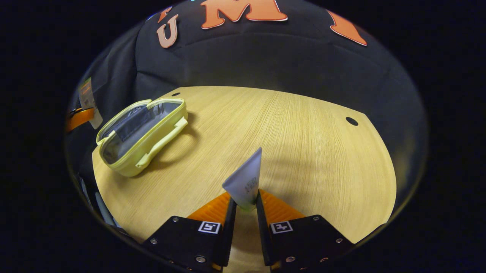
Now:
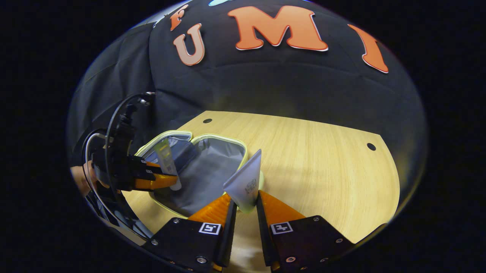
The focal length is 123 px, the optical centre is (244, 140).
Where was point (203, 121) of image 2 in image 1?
[172, 95]
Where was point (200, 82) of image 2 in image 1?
[173, 61]
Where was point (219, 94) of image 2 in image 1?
[188, 70]
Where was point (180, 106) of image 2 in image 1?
[157, 85]
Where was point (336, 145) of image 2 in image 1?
[303, 113]
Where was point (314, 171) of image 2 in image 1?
[263, 135]
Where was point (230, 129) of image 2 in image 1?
[191, 99]
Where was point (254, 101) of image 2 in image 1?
[218, 73]
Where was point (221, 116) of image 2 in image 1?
[189, 90]
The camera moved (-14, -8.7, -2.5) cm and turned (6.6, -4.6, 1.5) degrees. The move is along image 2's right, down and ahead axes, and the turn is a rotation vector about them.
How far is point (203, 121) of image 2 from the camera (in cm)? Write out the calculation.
In image 1: (172, 95)
Lens distortion: too large to triangulate
Depth by eye ≈ 66.2 cm
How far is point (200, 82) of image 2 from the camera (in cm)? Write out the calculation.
In image 1: (173, 61)
Lens distortion: too large to triangulate
Depth by eye ≈ 60.9 cm
